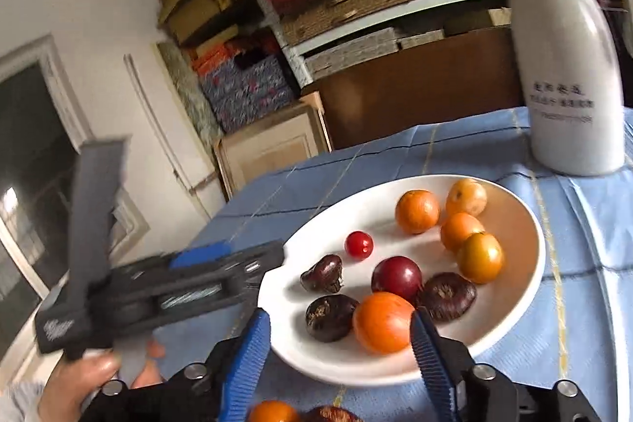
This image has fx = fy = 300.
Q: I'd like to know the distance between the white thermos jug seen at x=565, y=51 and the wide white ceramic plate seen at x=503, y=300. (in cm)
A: 26.5 cm
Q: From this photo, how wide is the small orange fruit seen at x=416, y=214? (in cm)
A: 4.4 cm
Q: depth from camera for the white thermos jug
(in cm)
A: 20.0 cm
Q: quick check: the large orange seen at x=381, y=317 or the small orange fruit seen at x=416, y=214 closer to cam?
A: The large orange
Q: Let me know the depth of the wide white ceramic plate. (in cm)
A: 18.7 cm
